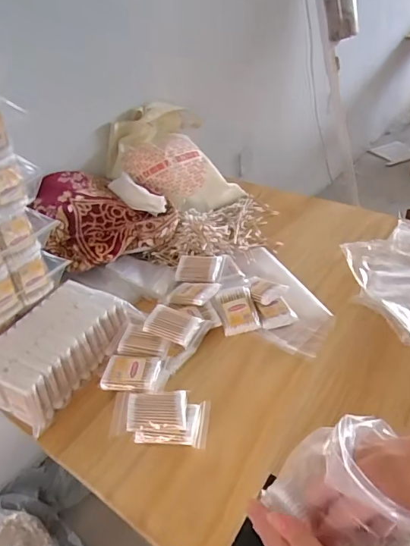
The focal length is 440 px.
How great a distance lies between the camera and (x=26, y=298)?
667 mm

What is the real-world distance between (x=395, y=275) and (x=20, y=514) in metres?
0.879

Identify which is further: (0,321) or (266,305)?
(266,305)

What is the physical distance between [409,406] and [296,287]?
0.830ft

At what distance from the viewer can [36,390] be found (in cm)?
56.0

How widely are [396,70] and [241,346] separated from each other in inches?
95.54

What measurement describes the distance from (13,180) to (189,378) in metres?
0.362

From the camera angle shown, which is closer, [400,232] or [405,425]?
[405,425]

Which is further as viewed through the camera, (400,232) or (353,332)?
(400,232)

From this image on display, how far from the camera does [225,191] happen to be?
1005 millimetres

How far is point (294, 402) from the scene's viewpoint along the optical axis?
60.8 cm

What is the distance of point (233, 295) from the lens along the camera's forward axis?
2.387ft

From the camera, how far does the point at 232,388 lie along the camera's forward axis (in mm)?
618

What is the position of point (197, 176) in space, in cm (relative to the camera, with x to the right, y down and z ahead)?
(-1.6, -21.2, 96.3)

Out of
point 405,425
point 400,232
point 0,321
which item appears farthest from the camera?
point 400,232

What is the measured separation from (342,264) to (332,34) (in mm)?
887

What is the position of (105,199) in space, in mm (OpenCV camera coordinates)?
(-195, -143, 858)

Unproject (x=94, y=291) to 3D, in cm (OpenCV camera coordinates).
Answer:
(-17.3, 2.9, 68.8)

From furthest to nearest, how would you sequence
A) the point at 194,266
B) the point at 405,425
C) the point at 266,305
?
the point at 194,266
the point at 266,305
the point at 405,425

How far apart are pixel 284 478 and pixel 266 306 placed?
305mm

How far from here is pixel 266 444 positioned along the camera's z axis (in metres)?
0.562

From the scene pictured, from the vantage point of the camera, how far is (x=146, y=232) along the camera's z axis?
0.795 metres

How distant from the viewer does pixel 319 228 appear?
95.6 centimetres
